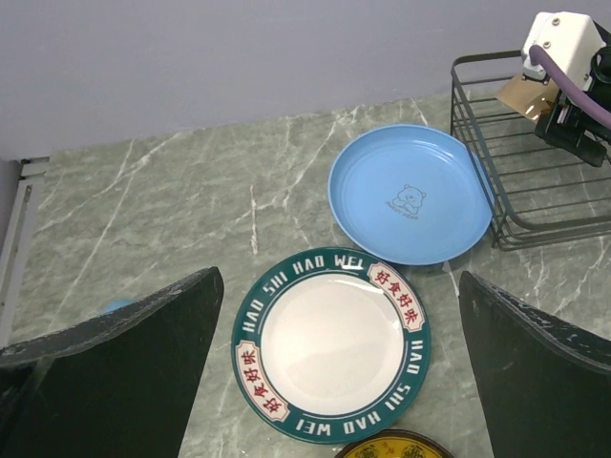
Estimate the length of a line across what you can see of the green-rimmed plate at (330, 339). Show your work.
True size ≈ 19.8 cm
Opposite edges: (231, 345), (430, 345)
Size in pixels = 430 − 231 = 199 px
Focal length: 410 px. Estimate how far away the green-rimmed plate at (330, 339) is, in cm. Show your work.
Distance = focal length × true size ÷ size in pixels = 410 × 19.8 ÷ 199 = 40.8 cm
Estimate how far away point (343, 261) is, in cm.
46.4
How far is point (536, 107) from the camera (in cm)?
45.0
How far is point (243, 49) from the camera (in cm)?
51.7
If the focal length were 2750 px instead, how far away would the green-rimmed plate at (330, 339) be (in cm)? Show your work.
Distance = focal length × true size ÷ size in pixels = 2750 × 19.8 ÷ 199 = 273.6 cm
